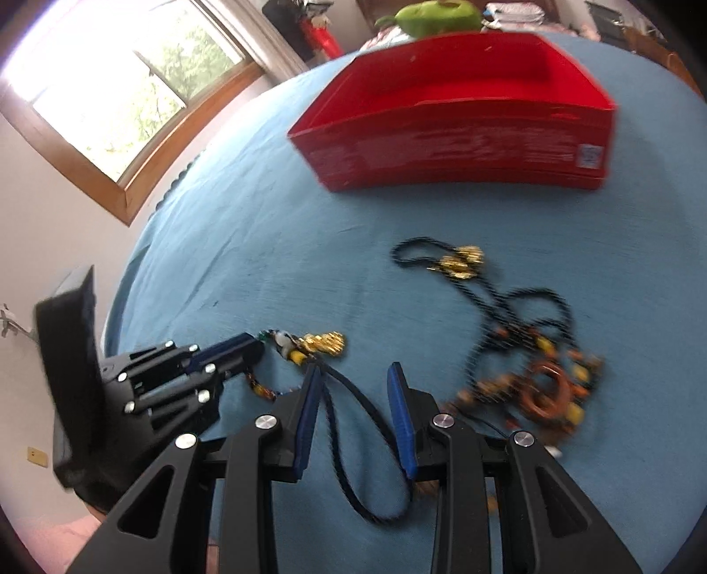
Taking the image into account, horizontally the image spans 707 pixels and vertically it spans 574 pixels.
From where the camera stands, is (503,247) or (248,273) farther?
(248,273)

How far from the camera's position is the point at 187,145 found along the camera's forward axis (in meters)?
1.156

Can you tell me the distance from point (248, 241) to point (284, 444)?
23.9 centimetres

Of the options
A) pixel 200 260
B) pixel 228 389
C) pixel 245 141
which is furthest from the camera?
pixel 245 141

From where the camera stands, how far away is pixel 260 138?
41.4 centimetres

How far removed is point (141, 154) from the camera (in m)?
0.982

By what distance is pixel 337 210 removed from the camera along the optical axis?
0.724 feet

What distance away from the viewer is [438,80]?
25.8cm

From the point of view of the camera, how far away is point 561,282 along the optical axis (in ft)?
0.394

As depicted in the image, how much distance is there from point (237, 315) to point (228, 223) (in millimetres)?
148

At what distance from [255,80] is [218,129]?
549mm

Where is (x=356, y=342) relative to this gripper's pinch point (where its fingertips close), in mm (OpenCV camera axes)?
(1, -11, 36)

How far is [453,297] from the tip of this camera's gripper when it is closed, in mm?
71

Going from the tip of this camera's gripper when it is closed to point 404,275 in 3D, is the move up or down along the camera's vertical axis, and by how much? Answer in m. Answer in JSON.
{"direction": "up", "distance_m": 0.053}

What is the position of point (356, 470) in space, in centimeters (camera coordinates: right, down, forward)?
(0.2, 9.5, 13.2)

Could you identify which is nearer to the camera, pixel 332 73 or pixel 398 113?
pixel 398 113

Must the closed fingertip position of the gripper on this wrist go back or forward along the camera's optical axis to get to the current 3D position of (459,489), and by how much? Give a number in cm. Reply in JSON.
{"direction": "back", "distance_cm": 7.9}

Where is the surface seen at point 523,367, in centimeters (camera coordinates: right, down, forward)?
(8.7, 3.3, 11.6)

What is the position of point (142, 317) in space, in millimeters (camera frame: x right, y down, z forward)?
(-342, 27, 344)

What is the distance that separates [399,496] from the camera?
0.379 ft

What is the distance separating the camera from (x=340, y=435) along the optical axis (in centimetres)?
14.4

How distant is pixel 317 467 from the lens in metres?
0.142

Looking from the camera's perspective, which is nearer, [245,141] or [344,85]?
[344,85]

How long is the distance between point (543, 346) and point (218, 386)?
18.4 cm

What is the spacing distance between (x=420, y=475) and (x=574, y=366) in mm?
97

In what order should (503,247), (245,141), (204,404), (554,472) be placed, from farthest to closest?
1. (245,141)
2. (503,247)
3. (204,404)
4. (554,472)

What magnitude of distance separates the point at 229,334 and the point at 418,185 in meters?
0.203
